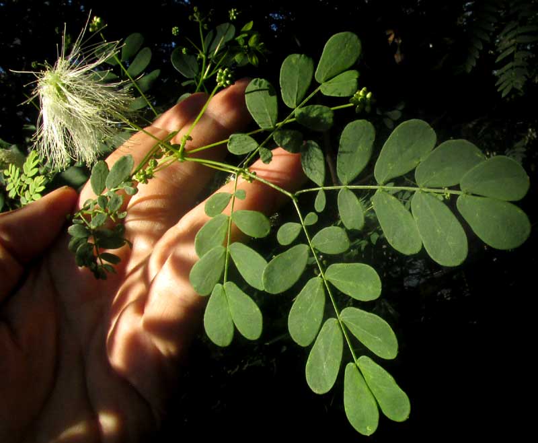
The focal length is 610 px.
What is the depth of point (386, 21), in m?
0.30
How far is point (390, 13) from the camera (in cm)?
29.3
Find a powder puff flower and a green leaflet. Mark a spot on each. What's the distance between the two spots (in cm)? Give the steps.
Powder puff flower: pixel (77, 105), depth ≈ 25.1 cm
Green leaflet: pixel (325, 357), depth ≈ 19.4 cm
Gap in the image plane ≈ 13.3 cm
Depth gap = 25.1 − 19.4 = 5.7 cm
Straight-line distance = √(gap in the image plane² + depth gap²) = √(13.3² + 5.7²) = 14.5 cm
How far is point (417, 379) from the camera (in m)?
0.33
